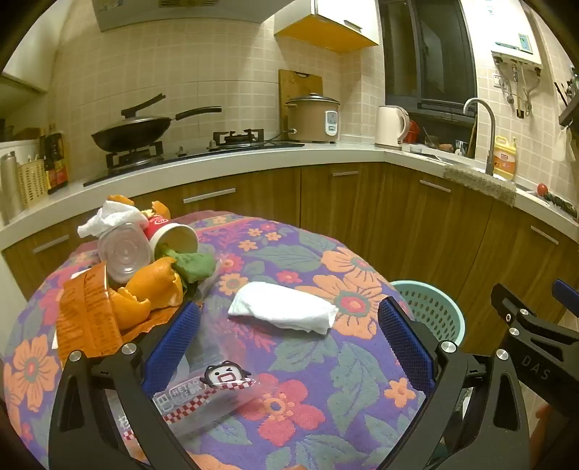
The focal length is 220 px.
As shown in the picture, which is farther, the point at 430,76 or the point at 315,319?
the point at 430,76

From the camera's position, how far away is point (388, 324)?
9.4cm

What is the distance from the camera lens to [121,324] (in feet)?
0.479

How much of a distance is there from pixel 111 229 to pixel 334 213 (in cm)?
76.4

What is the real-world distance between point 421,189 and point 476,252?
13.31 inches

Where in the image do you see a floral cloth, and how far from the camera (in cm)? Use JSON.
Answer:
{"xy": [326, 361], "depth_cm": 17.4}

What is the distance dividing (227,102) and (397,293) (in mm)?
1123

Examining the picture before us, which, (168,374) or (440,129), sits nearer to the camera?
(168,374)

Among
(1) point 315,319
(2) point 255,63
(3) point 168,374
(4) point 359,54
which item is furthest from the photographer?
(4) point 359,54

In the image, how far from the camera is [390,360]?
16.8 cm

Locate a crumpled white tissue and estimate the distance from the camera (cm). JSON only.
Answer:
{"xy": [286, 307], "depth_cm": 20.8}

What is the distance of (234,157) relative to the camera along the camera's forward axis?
53.1 cm

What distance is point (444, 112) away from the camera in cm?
97.2

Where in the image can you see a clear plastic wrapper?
(203, 391)

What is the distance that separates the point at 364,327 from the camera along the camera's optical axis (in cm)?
20.7

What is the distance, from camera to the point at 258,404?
0.137 metres

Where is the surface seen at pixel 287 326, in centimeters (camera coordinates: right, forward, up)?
(-0.2, 19.9, -8.2)

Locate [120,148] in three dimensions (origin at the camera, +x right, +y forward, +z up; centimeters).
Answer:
(-56.6, 53.9, 30.7)

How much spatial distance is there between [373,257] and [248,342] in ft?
3.358

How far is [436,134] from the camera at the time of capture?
1.088 m

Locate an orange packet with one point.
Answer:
(87, 314)

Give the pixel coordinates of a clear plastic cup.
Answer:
[125, 251]

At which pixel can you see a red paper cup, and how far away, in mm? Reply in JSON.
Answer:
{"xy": [174, 235], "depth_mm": 251}
